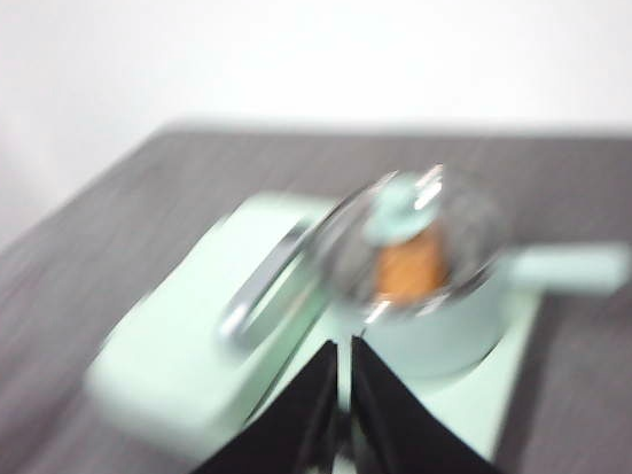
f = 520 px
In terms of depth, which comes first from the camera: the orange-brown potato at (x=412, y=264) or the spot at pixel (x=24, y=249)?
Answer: Looks like the orange-brown potato at (x=412, y=264).
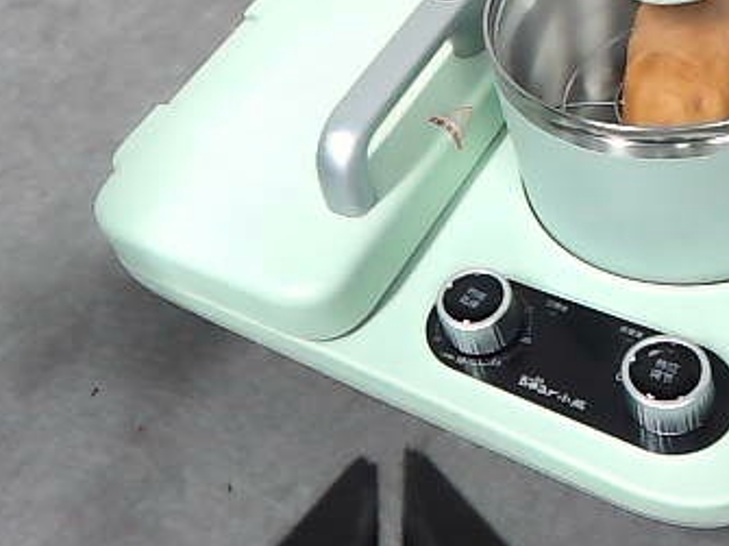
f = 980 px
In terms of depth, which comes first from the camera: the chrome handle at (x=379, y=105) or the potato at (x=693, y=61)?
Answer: Looks like the potato.
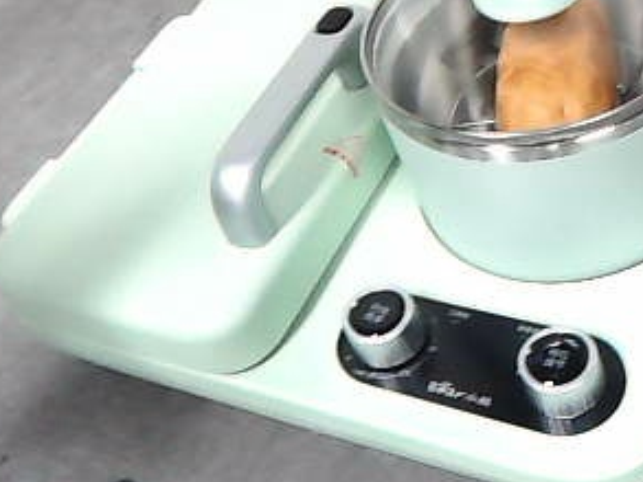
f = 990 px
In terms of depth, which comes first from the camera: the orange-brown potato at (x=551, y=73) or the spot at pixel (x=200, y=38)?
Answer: Looks like the orange-brown potato at (x=551, y=73).
